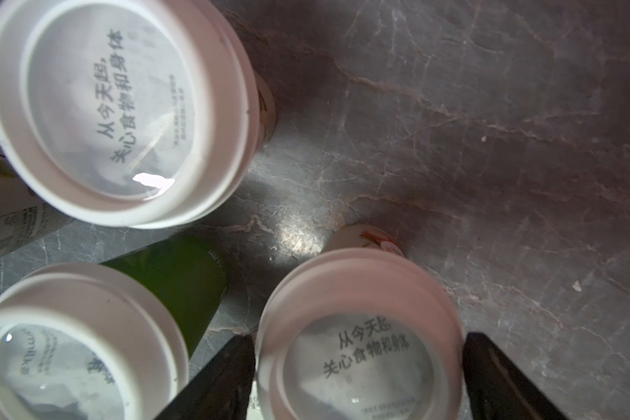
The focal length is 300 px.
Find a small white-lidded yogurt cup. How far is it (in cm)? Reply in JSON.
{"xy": [126, 111], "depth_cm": 9.4}
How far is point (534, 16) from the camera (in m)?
0.142
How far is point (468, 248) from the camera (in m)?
0.164
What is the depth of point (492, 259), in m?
0.165
